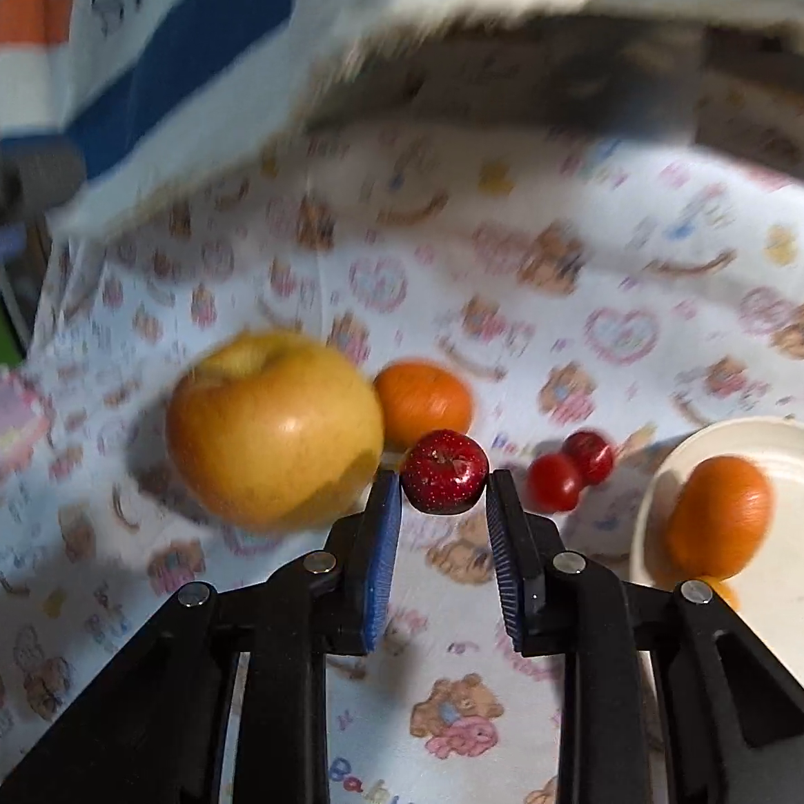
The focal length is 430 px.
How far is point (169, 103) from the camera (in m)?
0.140
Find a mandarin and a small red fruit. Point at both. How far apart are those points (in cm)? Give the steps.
Mandarin: pixel (423, 401), depth ≈ 18.4 cm
Small red fruit: pixel (444, 470), depth ≈ 11.4 cm
Gap in the image plane ≈ 1.7 cm
Depth gap = 18.4 − 11.4 = 7.0 cm
Straight-line distance = √(gap in the image plane² + depth gap²) = √(1.7² + 7.0²) = 7.2 cm
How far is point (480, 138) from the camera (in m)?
0.164
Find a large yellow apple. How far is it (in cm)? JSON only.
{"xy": [275, 428], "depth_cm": 12.6}
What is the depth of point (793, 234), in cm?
12.7
